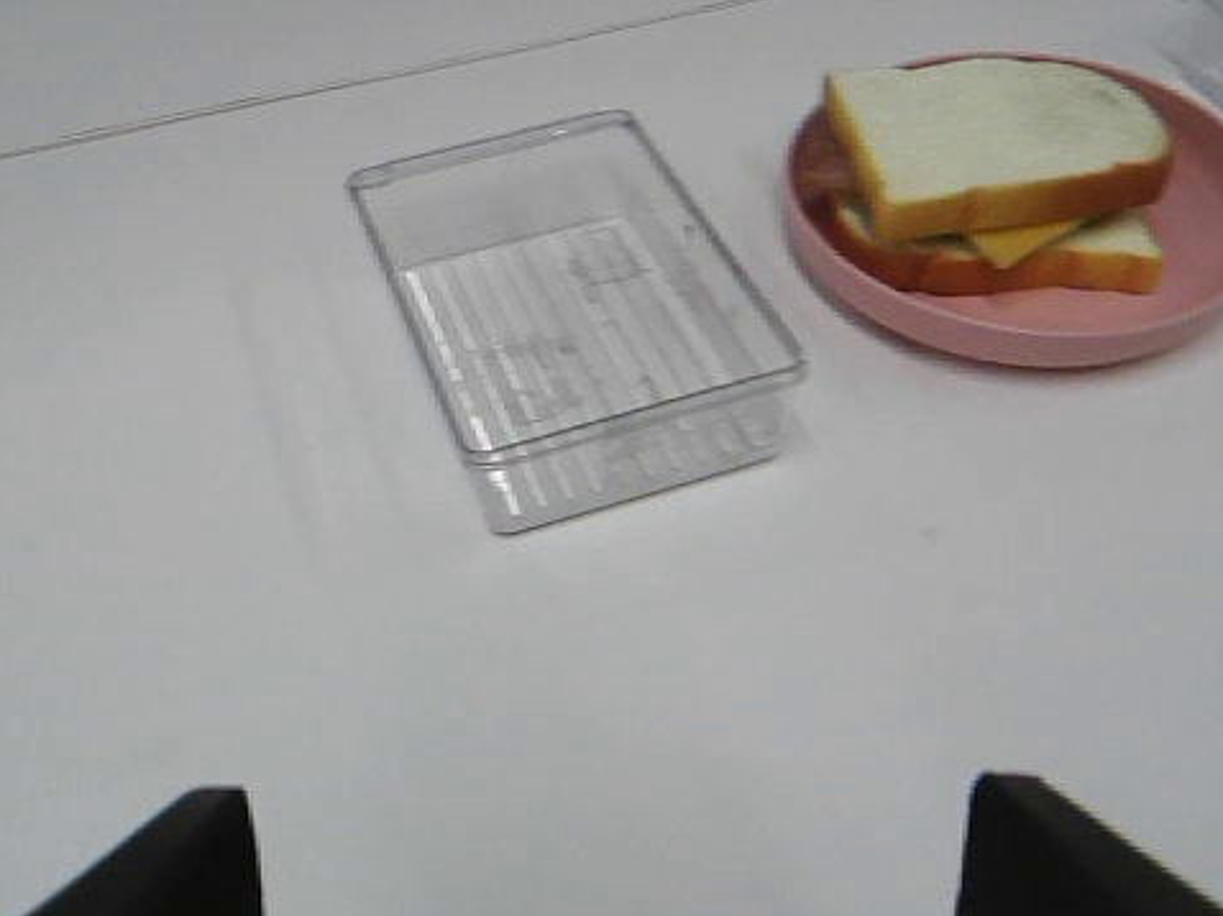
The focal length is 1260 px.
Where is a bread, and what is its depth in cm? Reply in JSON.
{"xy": [976, 144], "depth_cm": 53.5}
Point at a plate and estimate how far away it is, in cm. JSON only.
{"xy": [1214, 211], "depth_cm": 56.4}
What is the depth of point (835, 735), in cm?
41.3
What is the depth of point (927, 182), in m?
0.519
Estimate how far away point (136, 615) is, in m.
0.455
